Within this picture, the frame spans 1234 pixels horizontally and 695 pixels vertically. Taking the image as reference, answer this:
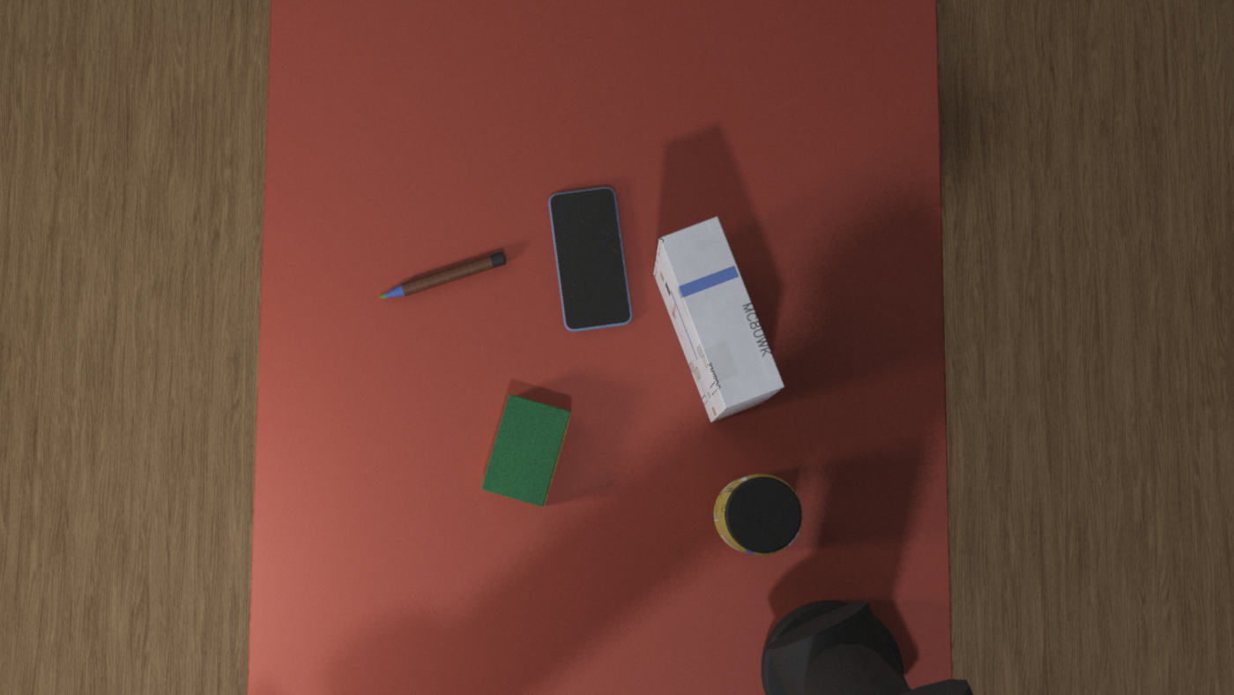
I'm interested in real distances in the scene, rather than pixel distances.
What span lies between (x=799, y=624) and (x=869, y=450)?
0.193m

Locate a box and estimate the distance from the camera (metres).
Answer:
(715, 320), 1.274 metres

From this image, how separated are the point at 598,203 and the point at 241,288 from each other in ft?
3.129

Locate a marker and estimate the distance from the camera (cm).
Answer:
(447, 275), 146.3 cm

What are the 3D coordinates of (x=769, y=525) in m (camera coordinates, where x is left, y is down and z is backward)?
(-0.142, 0.166, -1.325)

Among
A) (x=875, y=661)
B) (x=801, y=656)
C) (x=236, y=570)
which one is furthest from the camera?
(x=236, y=570)

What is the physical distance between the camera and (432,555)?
1.444 m

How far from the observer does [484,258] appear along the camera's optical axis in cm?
146.6

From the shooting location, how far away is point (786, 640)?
1335 millimetres

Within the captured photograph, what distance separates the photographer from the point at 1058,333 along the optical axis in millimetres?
2230

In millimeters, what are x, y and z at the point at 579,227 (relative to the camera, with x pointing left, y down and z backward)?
(39, -124, -1474)

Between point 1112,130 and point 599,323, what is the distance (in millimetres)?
1187

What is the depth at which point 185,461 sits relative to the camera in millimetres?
2205

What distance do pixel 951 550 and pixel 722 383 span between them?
105.3 cm

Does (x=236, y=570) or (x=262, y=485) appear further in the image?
(x=236, y=570)

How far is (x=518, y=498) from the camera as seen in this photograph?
55.80 inches

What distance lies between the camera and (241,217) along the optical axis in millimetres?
2250

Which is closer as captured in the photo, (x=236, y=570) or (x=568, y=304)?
(x=568, y=304)

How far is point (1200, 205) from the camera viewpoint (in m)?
2.253
